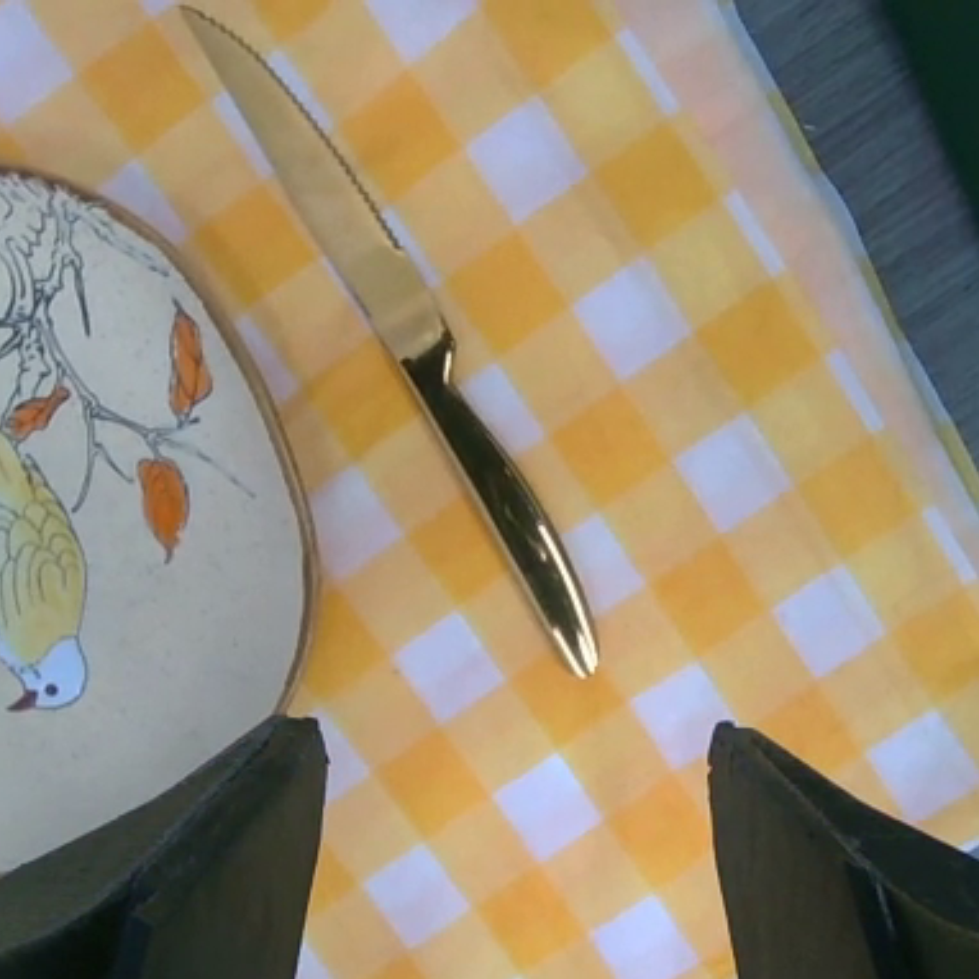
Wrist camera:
Do we move right or left to line up with the orange-and-white checked cloth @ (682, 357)?

right

What is the current distance between the fingertips and the gold knife @ (319, 180) in cm? Number only.

20.1

Give the horizontal offset in the image from the fingertips to the bird plate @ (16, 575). (in cm)

left by 14.6

Determine if the end effector, advanced 8 centimeters along its pointing direction, would still be short of the bird plate. Reply YES or NO.

YES

